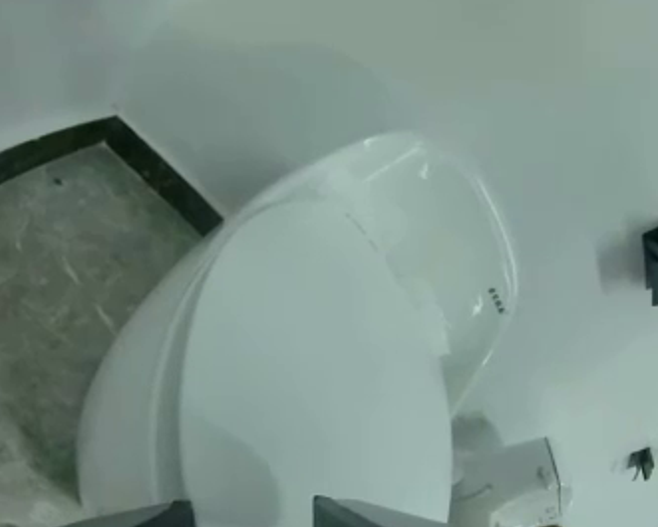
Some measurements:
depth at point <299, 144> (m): 0.700
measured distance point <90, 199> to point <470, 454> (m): 1.638
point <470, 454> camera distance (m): 1.140
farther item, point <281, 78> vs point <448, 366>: point <281, 78>
